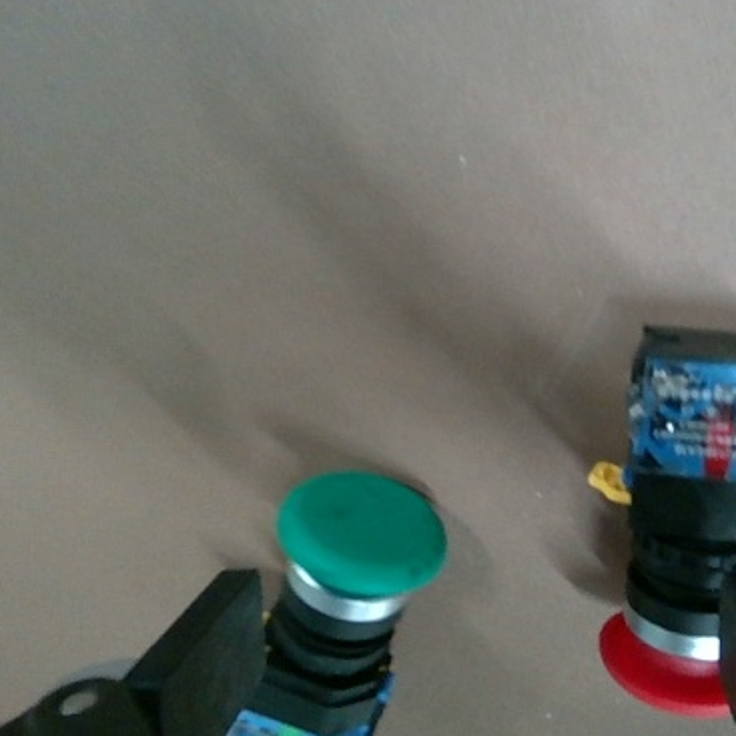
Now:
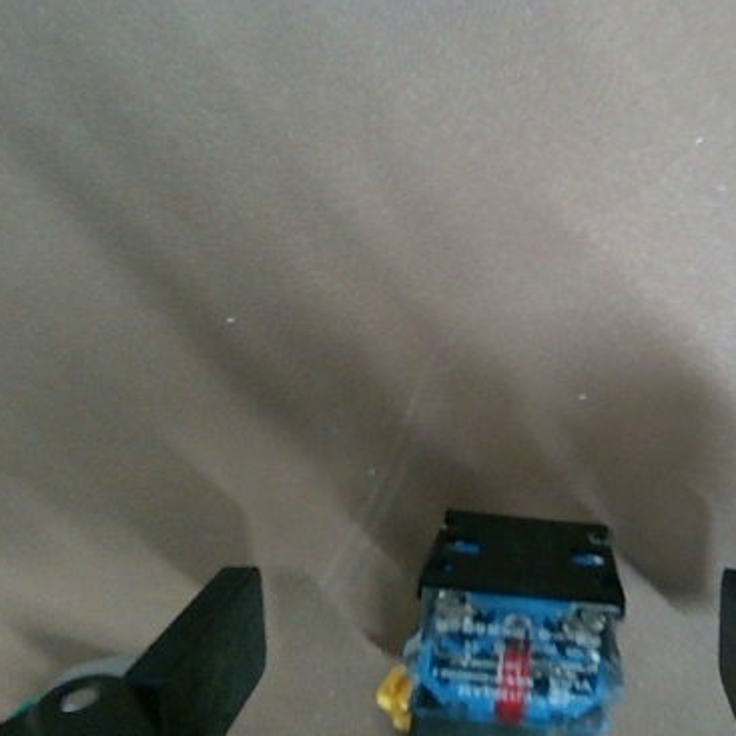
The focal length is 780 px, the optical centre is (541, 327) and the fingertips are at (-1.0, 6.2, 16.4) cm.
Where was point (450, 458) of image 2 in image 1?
[640, 286]
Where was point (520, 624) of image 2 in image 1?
[728, 390]
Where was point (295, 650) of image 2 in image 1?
[505, 458]
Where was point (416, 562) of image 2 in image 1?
[615, 374]
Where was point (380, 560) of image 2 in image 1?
[582, 377]
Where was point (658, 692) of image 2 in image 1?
out of view
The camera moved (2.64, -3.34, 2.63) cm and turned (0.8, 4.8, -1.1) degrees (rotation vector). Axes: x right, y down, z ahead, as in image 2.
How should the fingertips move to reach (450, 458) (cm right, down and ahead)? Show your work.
In image 1: (640, 286)
Lens distortion: small
Without the rotation = (640, 286) rotated by (-0.8, -4.8, 1.1) degrees = (575, 298)
Shift in y = 298 − 458 = -160 px
Pixels from centre = 298 − 327 = -29 px
Depth = (focal length × move down − pixels from centre × move ahead) ÷ shift = (780 × (-3.34) − (-29) × 2.63) ÷ (-160) = (-2605.2 − (-76.27)) ÷ (-160) = -2528.93 ÷ (-160) = 15.8 cm
Right of the camera = (x − centre x) × depth ÷ focal length = (450 − 541) × 15.8 ÷ 780 = -1.8 cm
Down from the camera = (y − centre y) × depth ÷ focal length = (458 − 327) × 15.8 ÷ 780 = 2.7 cm
From the fingertips = (right, down, depth) − fingertips = (-1.8, 2.7, 15.8) − (-1.0, 6.2, 16.4) = (-0.8, -3.5, -0.6) cm
If I closed now, would that point be between the fingertips? no
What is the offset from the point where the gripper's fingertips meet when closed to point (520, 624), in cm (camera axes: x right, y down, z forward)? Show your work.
In image 1: (728, 390)
Lens distortion: small
Without the rotation = (728, 390) rotated by (-0.8, -4.8, 1.1) degrees = (659, 403)
Shift in y = 403 − 624 = -221 px
Pixels from centre = 403 − 327 = 76 px
Depth = (focal length × move down − pixels from centre × move ahead) ÷ shift = (780 × (-3.34) − 76 × 2.63) ÷ (-221) = (-2605.2 − 199.88) ÷ (-221) = -2805.08 ÷ (-221) = 12.7 cm
Right of the camera = (x − centre x) × depth ÷ focal length = (520 − 541) × 12.7 ÷ 780 = -0.3 cm
Down from the camera = (y − centre y) × depth ÷ focal length = (624 − 327) × 12.7 ÷ 780 = 4.8 cm
From the fingertips = (right, down, depth) − fingertips = (-0.3, 4.8, 12.7) − (-1.0, 6.2, 16.4) = (0.7, -1.4, -3.7) cm
If I closed now, would that point be between the fingertips? maybe
